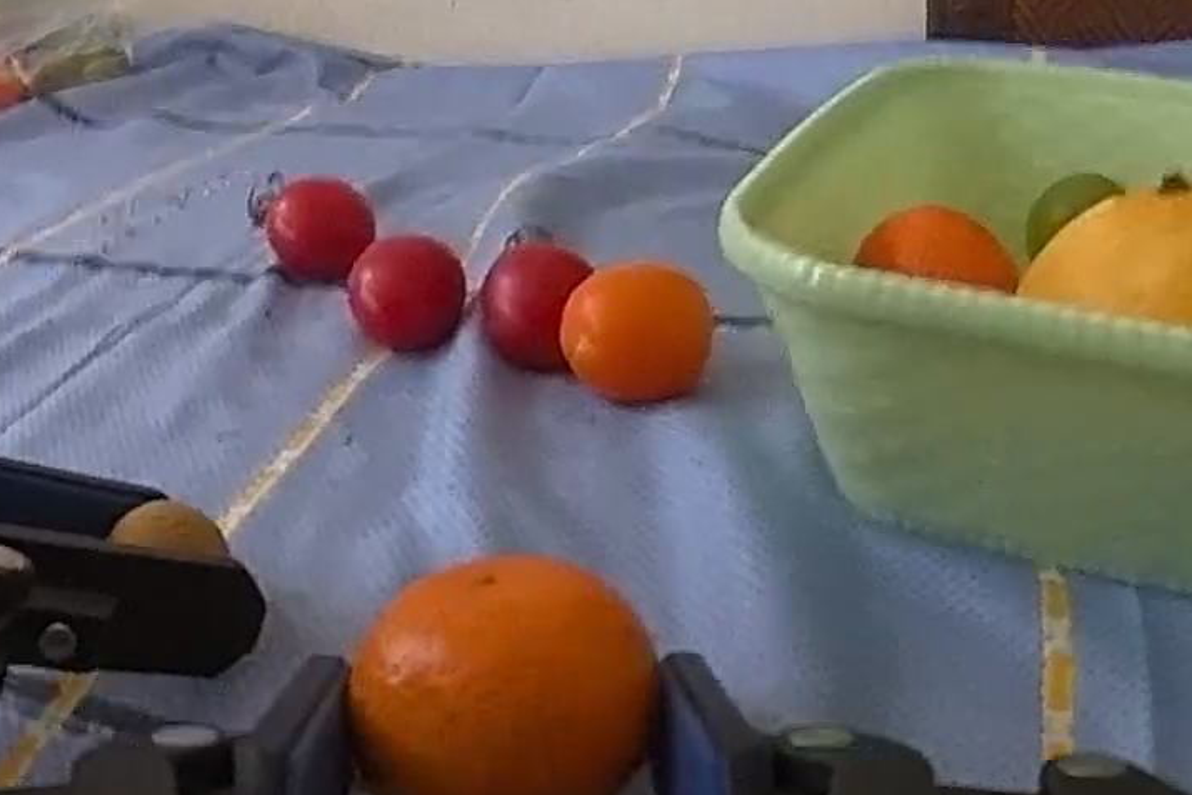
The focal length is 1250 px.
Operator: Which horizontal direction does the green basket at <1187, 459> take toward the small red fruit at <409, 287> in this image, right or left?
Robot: Left.
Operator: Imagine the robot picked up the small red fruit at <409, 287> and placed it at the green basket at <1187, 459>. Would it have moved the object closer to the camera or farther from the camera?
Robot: Closer.
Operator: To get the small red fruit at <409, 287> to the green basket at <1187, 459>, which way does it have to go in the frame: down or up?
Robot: Down.
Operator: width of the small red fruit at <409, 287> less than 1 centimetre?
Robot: No.
